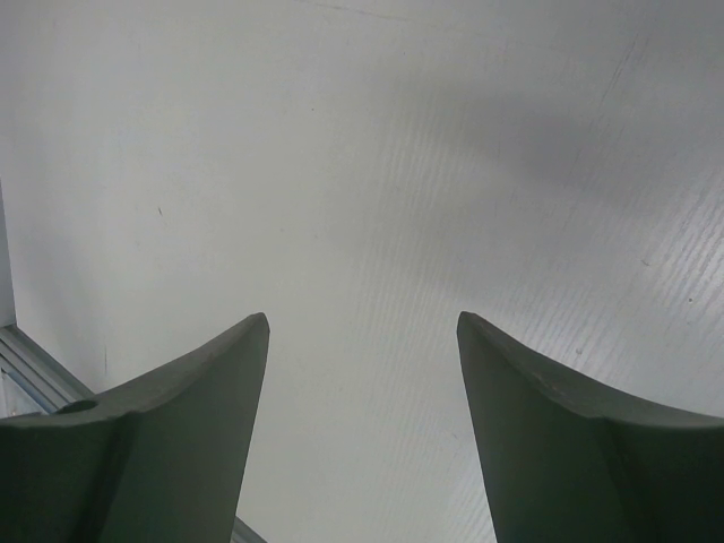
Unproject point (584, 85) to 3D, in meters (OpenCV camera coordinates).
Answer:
(0.103, -0.084, 0.204)

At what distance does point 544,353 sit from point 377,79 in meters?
0.18

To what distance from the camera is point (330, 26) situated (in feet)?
0.85

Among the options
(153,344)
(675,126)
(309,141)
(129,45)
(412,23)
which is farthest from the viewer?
(153,344)

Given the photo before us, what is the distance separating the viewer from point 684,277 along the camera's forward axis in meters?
0.20

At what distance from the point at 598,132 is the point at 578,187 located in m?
0.03

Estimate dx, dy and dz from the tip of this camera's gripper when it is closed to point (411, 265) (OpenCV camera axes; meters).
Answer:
(0.030, -0.019, 0.118)

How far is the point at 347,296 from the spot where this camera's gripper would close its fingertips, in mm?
147

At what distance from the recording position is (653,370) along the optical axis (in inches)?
8.49

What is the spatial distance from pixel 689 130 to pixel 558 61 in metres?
0.07

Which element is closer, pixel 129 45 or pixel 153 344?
pixel 129 45

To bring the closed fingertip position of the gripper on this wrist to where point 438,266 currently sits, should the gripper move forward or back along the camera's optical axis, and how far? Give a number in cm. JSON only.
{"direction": "forward", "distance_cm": 10.9}

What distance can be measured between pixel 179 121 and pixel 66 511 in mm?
333

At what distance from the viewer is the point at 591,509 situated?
2.59 inches

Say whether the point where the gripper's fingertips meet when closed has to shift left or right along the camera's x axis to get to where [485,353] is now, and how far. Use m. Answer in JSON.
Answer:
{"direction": "right", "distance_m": 0.034}

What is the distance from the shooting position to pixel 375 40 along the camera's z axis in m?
0.25

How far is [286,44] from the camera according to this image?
27.6 cm

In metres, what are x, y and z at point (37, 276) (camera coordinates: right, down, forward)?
(-0.388, 0.012, 0.518)

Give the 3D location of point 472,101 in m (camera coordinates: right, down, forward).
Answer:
(0.057, -0.086, 0.230)

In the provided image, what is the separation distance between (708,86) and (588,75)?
47 mm

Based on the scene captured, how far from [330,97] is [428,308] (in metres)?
0.14

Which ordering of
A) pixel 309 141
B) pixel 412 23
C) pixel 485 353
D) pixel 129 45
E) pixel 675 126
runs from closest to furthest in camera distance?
1. pixel 485 353
2. pixel 675 126
3. pixel 412 23
4. pixel 309 141
5. pixel 129 45

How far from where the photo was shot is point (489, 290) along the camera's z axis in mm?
247

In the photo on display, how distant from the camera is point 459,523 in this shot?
0.966ft

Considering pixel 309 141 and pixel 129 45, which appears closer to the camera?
pixel 309 141

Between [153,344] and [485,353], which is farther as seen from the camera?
[153,344]

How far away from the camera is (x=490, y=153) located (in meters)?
0.23
